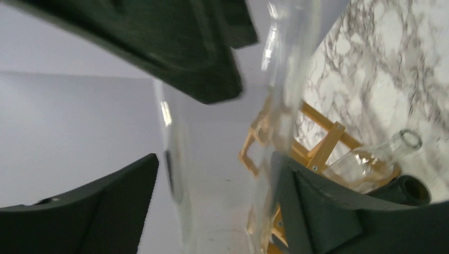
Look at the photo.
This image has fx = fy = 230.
Relative to the jaws, the side-to-side position of the bottle at pixel 364,166 is 22 cm to the right.
Looking down the gripper's axis, the fingertips are behind the bottle at pixel 364,166 by 10 cm.
